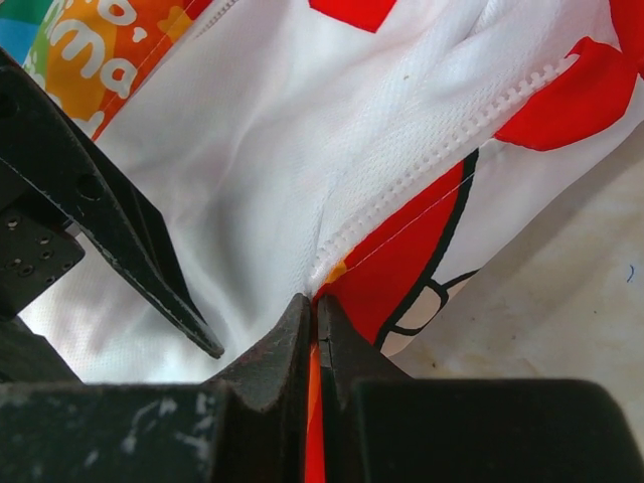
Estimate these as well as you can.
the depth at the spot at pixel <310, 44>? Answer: 23cm
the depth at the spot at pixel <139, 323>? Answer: 24cm
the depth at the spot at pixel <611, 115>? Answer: 14cm
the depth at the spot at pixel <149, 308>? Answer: 24cm
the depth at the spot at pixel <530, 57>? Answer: 13cm
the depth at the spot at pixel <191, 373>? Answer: 22cm
